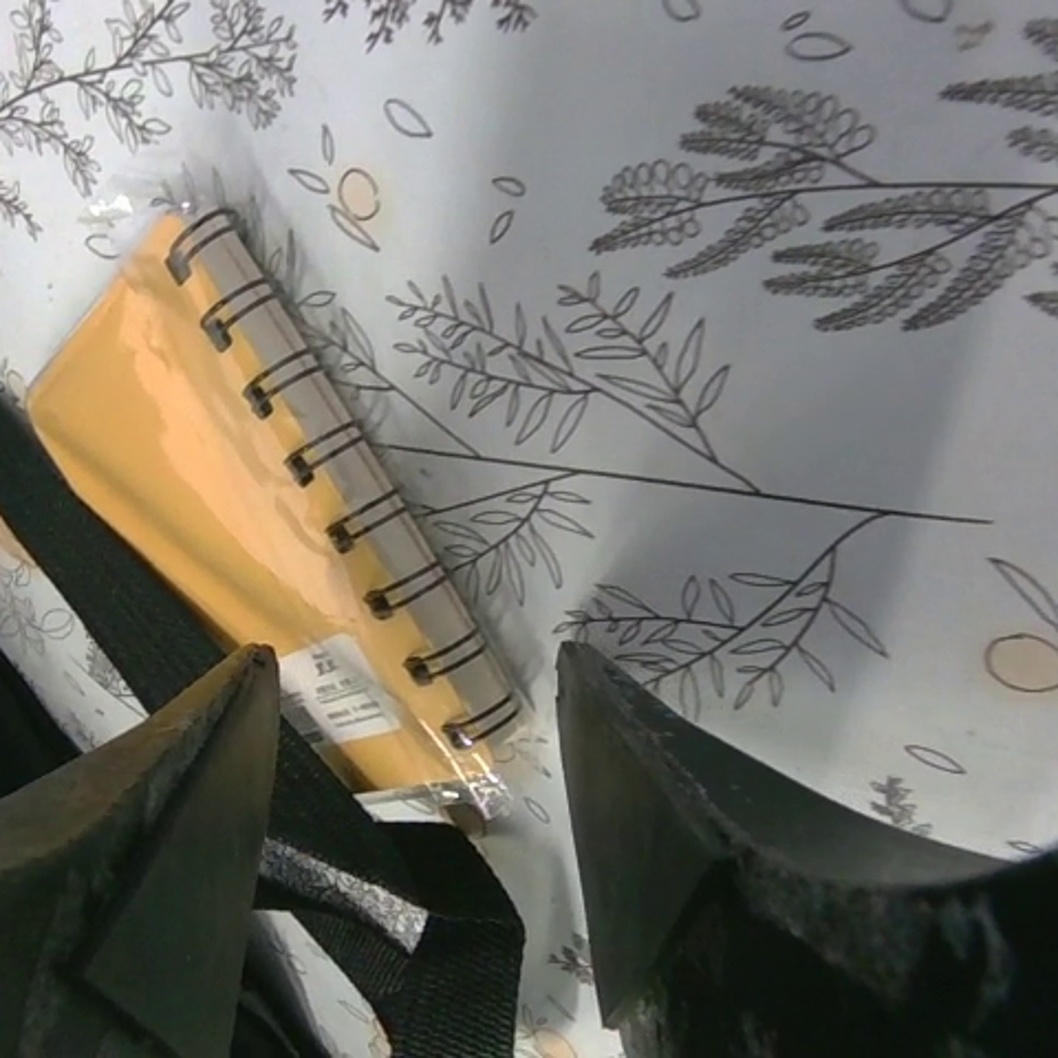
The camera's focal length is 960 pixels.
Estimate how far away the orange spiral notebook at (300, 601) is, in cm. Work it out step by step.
Real size ≈ 10.4 cm
Edges: (112, 285), (410, 785)
Size in the image = √((410 - 112)² + (785 - 285)²) = 582 px
Depth = focal length · real size / size in the image = 960 · 10.4 / 582 = 17.2 cm
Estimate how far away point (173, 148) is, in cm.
15.8
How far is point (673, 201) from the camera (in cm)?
11.3
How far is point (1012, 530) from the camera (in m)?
0.106
